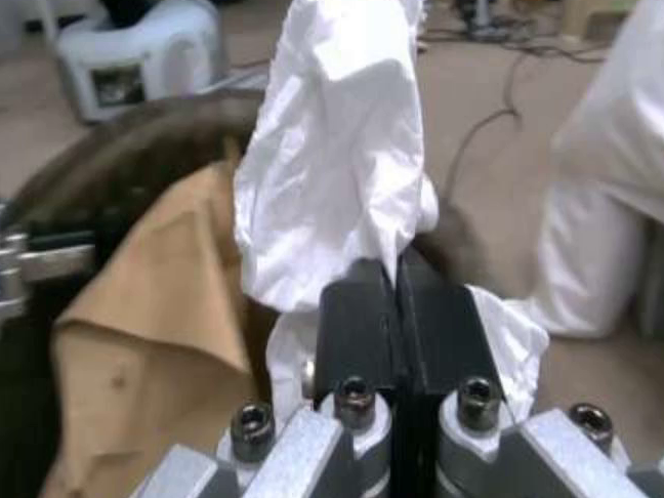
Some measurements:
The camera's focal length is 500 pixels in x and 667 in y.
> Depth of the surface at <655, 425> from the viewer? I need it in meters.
0.694m
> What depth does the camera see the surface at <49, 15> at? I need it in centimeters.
245.6cm
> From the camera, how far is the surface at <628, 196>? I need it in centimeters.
71.8cm
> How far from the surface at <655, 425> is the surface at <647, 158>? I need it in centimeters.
28.7cm
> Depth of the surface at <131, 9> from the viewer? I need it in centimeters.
171.0cm
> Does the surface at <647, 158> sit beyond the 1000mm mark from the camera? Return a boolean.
false
